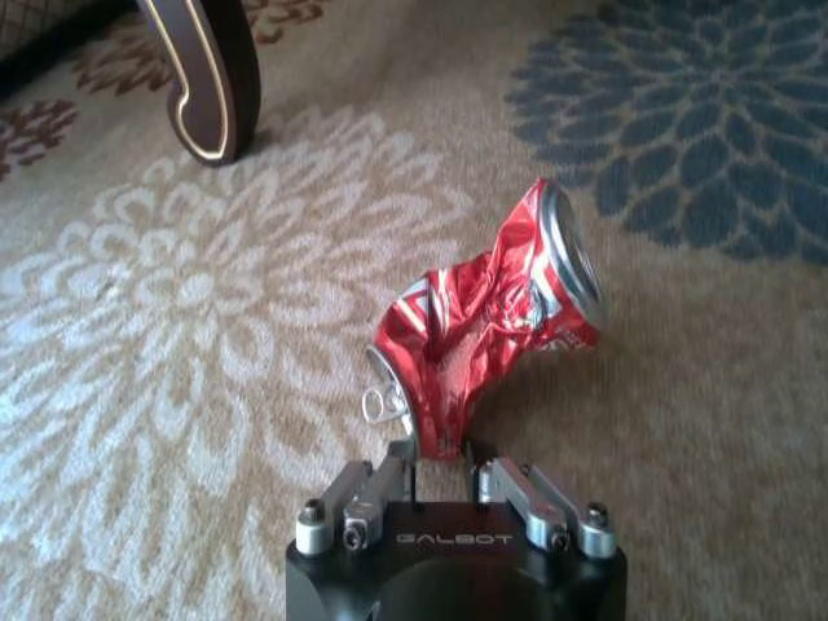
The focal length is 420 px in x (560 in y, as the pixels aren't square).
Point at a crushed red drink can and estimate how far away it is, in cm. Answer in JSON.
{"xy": [485, 337], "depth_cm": 17.9}
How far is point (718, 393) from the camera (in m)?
0.214
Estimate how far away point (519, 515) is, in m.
0.138
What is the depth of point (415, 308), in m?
0.187
